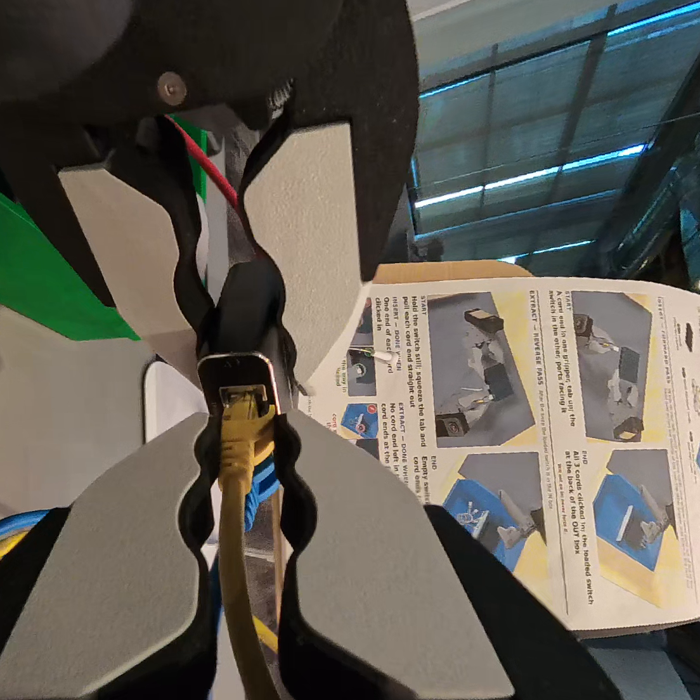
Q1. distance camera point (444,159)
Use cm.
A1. I'd say 525.8 centimeters.

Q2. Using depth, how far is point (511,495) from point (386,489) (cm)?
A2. Around 35.3 centimeters, point to point.

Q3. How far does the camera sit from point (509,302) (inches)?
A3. That's 18.3 inches.

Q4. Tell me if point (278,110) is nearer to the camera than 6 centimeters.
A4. No.

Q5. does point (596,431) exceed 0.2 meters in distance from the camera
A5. Yes.

